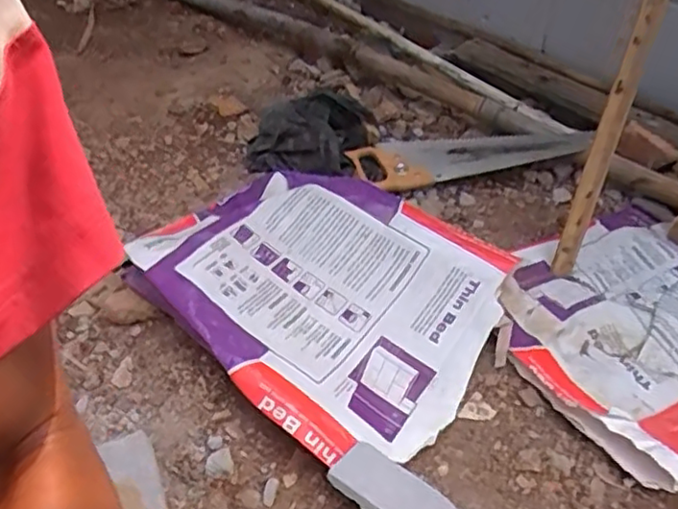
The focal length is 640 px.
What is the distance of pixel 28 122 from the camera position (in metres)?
0.259

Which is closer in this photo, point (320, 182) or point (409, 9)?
point (320, 182)

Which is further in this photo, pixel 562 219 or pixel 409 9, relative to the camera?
pixel 409 9

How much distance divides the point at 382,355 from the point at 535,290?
0.903ft

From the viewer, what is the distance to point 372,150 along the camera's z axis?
46.40 inches

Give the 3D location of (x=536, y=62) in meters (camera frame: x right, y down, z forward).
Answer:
(0.403, -0.391, 1.312)

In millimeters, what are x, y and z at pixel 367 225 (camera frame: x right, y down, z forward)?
(44, -45, 994)

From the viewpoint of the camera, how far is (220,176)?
1189mm

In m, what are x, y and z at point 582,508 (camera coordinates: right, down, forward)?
(0.293, 0.306, 0.772)

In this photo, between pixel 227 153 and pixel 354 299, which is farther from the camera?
pixel 227 153

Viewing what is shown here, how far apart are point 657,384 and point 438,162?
496 mm

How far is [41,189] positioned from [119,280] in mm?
783

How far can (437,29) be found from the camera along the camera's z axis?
4.798 feet

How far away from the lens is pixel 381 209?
102.3cm

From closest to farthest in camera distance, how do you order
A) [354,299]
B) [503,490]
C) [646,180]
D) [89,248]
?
[89,248] < [503,490] < [354,299] < [646,180]

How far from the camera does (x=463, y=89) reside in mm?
1279

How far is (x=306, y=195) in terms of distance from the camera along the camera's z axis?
103.8cm

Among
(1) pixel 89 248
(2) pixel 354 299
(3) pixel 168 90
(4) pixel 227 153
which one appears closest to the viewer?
(1) pixel 89 248

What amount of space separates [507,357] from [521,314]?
0.085m

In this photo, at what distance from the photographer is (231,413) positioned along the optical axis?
0.862 m

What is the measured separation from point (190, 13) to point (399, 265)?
100.9 cm

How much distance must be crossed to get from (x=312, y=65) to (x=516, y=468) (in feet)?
3.253

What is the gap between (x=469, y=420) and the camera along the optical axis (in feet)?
2.800
